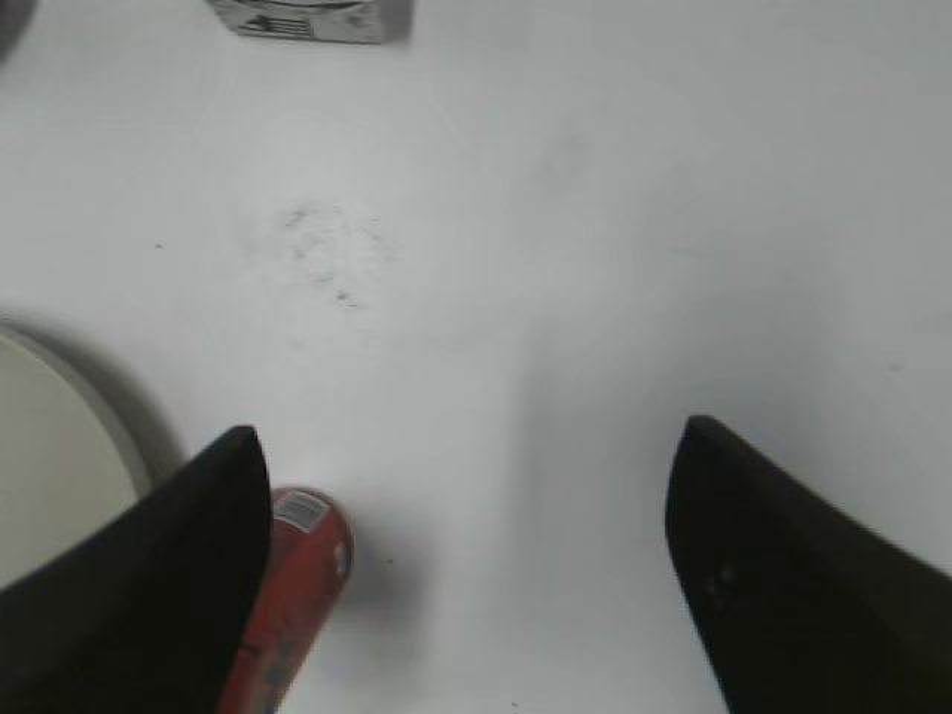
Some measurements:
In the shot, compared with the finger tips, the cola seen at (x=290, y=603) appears lower.
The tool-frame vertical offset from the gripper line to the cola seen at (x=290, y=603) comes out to 12 centimetres down.
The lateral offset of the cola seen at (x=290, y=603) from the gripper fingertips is 6 centimetres left.
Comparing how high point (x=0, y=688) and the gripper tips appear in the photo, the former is lower.
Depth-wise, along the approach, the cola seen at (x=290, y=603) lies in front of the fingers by 10 centimetres.
